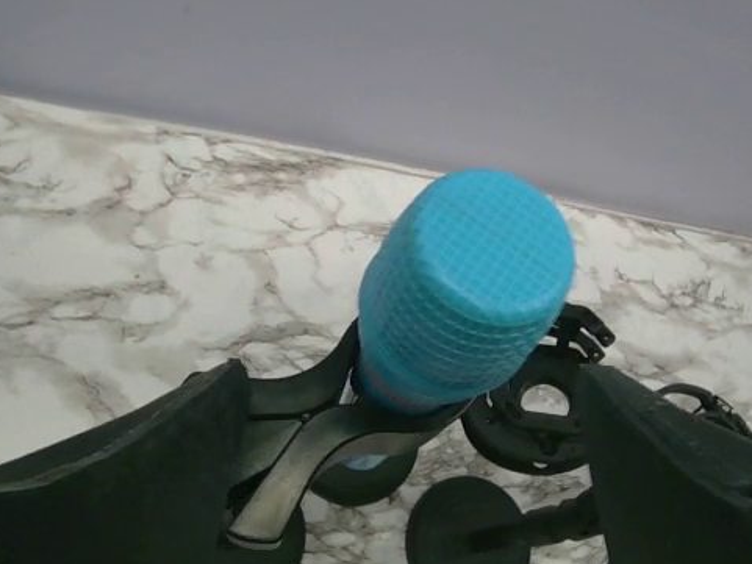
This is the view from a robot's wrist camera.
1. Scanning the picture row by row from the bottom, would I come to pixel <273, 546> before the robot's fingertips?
Yes.
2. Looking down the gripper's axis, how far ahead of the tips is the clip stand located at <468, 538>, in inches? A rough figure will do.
4 inches along the approach axis.
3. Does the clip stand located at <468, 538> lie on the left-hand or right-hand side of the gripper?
That's right.
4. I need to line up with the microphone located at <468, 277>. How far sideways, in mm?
Should be 11 millimeters to the right.
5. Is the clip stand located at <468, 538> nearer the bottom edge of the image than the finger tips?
Yes.
